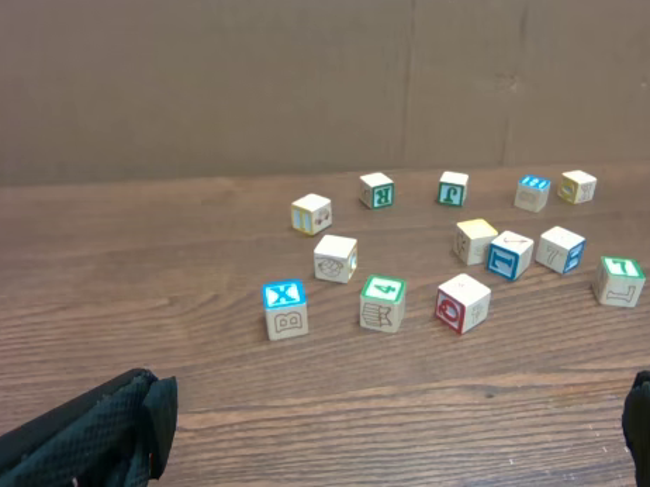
1. If the jaws kept going straight ahead, would they pass within 5 cm of the white block at 335,249?
no
